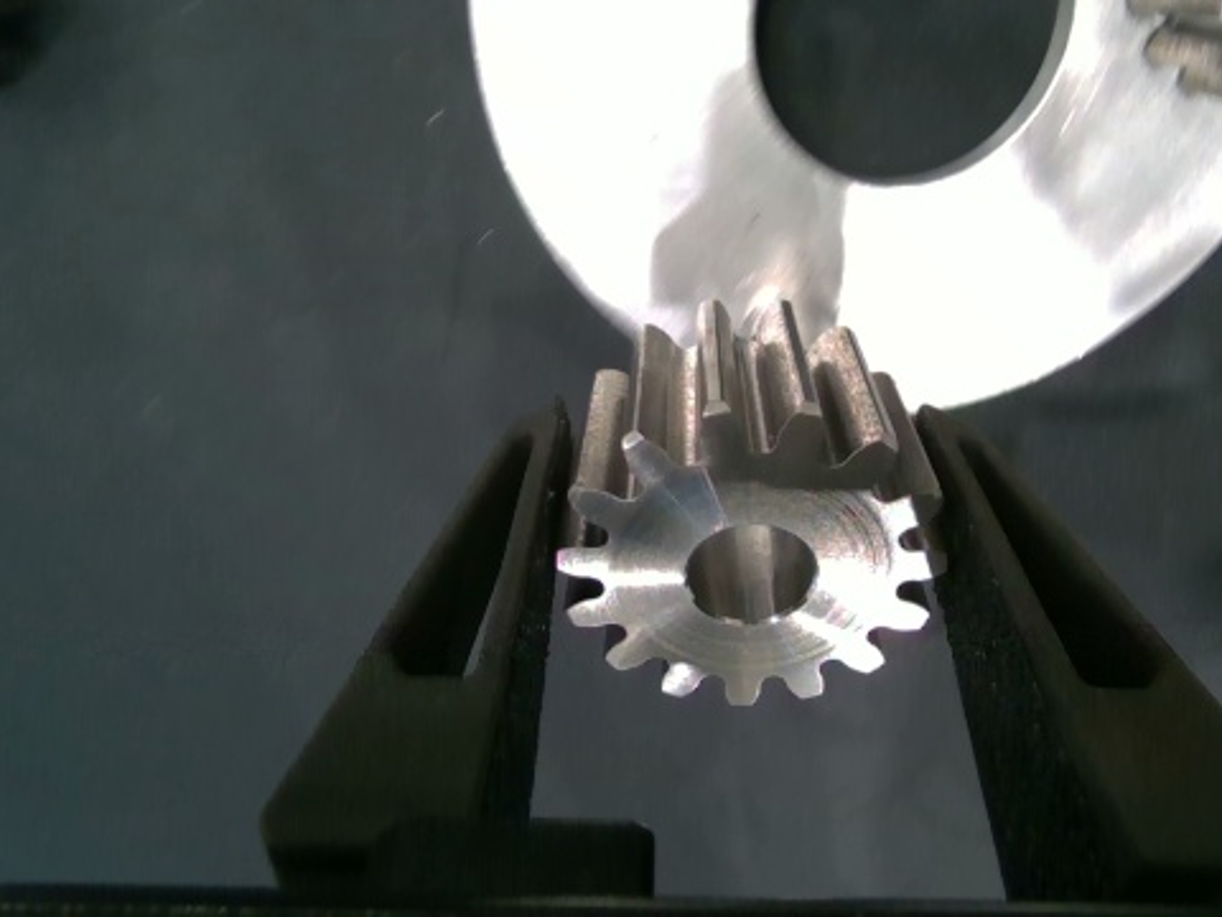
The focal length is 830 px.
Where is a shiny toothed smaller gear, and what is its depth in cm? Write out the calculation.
Location: (790, 559)
Opposite edges: (588, 547), (914, 628)
Size in the image = sqrt((914 - 588)^2 + (628 - 547)^2) = 336 px
Actual size: about 4.4 cm
Distance = focal length * actual size / size in the image = 830 * 4.4 / 336 = 10.9 cm
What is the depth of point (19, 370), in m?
0.172
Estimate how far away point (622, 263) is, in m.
0.152
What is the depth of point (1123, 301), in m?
0.154
